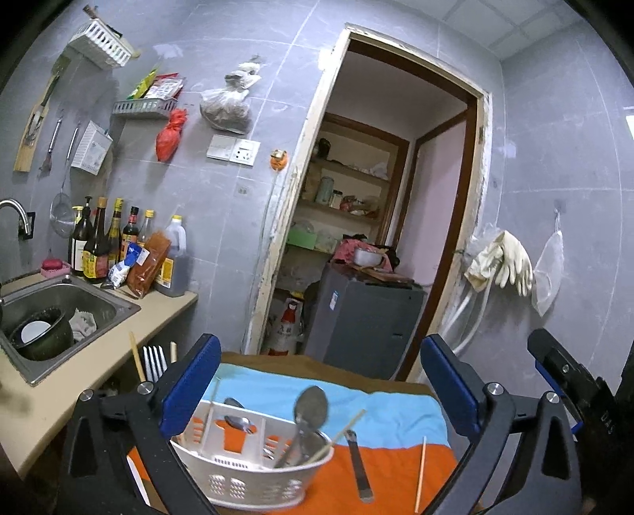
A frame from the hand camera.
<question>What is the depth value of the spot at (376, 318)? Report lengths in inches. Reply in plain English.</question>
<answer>The spot at (376, 318) lies at roughly 50.0 in from the camera.</answer>
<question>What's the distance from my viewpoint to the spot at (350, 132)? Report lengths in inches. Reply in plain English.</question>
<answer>The estimated depth of the spot at (350, 132) from the camera is 77.8 in.</answer>
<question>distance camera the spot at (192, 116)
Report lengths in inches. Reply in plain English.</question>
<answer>Relative to the camera, the spot at (192, 116) sits at a depth of 26.2 in.</answer>
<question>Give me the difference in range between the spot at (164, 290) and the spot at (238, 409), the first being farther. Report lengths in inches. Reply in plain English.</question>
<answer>Along the optical axis, the spot at (164, 290) is offset behind the spot at (238, 409) by 17.6 in.</answer>
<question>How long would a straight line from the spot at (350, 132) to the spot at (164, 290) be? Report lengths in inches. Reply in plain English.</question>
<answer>A straight line from the spot at (350, 132) to the spot at (164, 290) would be 79.1 in long.</answer>
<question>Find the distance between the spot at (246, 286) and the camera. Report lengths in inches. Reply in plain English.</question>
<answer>From where the picture was taken, the spot at (246, 286) is about 31.3 in away.</answer>
